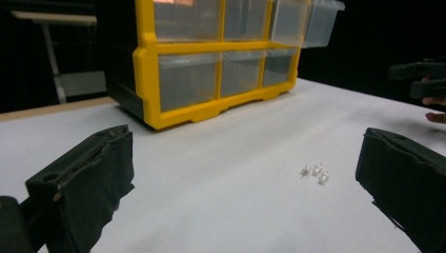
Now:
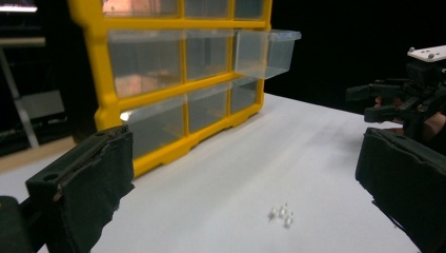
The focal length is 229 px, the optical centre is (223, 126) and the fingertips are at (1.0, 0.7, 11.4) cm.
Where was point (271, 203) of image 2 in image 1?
[304, 163]
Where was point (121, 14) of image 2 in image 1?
out of view
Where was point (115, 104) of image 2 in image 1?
[153, 45]
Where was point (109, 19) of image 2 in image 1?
out of view
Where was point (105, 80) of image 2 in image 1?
[147, 17]
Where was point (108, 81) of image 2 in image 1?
[150, 19]
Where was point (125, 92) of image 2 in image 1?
[164, 36]
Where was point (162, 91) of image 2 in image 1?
[199, 43]
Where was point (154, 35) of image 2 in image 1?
out of view
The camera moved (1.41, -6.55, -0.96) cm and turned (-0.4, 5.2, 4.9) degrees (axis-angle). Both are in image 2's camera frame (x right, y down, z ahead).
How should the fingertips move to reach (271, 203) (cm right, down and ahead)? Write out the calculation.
In image 1: (304, 163)
Lens distortion: small
Without the rotation = (304, 163) rotated by (0.4, -5.2, -4.9) degrees = (284, 154)
Shift in y = 154 − 203 = -49 px
Pixels from centre = 154 − 126 = 28 px
Depth = (focal length × move down − pixels from centre × move ahead) / shift = (229 × (-6.55) − 28 × (-0.96)) / (-49) = (-1499.95 − (-26.88)) / (-49) = -1473.07 / (-49) = 30.1 cm
Right of the camera = (x − centre x) × depth / focal length = (271 − 223) × 30.1 / 229 = 6.3 cm
Down from the camera = (y − centre y) × depth / focal length = (203 − 126) × 30.1 / 229 = 10.1 cm
Offset = (right, down, depth) − fingertips = (6.3, 10.1, 30.1) − (1.0, 0.7, 11.4) = (5.3, 9.4, 18.7) cm
Between the fingers? no
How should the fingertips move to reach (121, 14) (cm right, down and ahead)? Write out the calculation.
In image 1: out of view, so can't triangulate
Depth by eye ≈ 28.0 cm
Right of the camera ≈ -12.6 cm
Down from the camera ≈ -13.9 cm
Offset = (right, down, depth) − fingertips = (-12.6, -13.9, 28.0) − (1.0, 0.7, 11.4) = (-13.6, -14.6, 16.6) cm
Between the fingers? no
